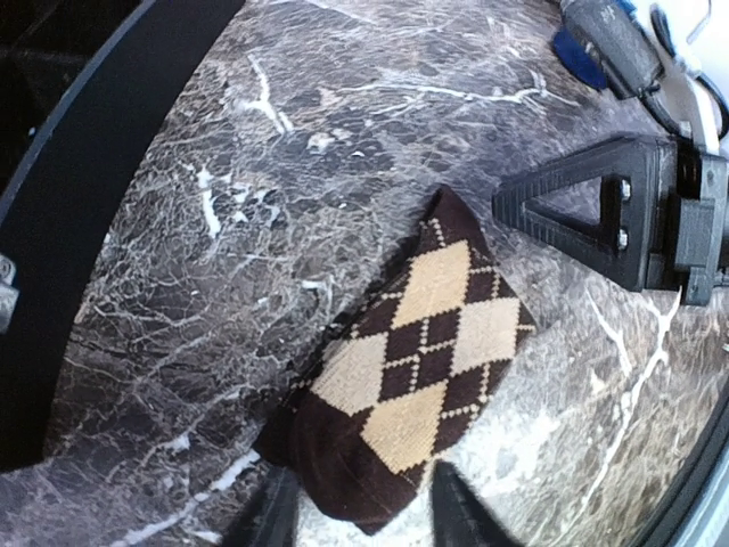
Q: Estimate the camera's range to point [531, 317]. [cm]
A: 19.5cm
Q: Next: point [553, 275] or point [51, 496], which is closer to the camera?
A: Point [51, 496]
Q: what is distance between point [531, 317] and point [574, 125]
[cm]
A: 19.8cm
Q: How far does point [93, 92] lie from the point of view of this shot? [cm]
A: 11.3cm
Q: Point [423, 398] and point [574, 125]: which one is nearer to the camera?
A: Point [423, 398]
Q: How far away from the viewer does point [538, 500] sit? [cm]
A: 17.8cm
Q: Taking depth into account, what's the distance between point [423, 398] and point [51, 496]? [cm]
A: 18.1cm
